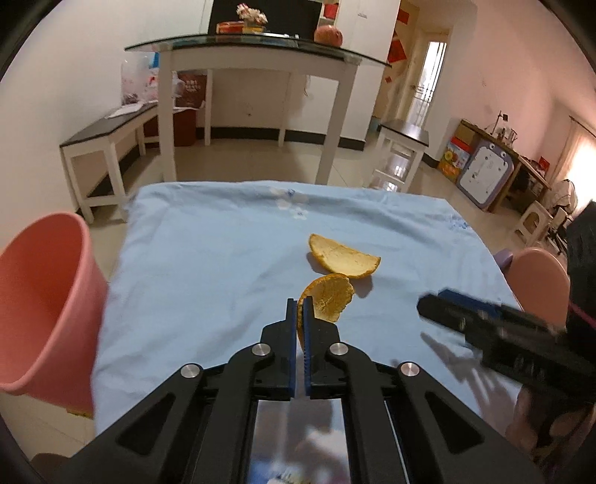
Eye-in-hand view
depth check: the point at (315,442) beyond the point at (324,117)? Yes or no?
no
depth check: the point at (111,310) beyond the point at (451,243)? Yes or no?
no
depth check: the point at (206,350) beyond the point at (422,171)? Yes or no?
no
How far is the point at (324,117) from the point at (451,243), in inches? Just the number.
73.6
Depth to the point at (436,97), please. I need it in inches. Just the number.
78.4
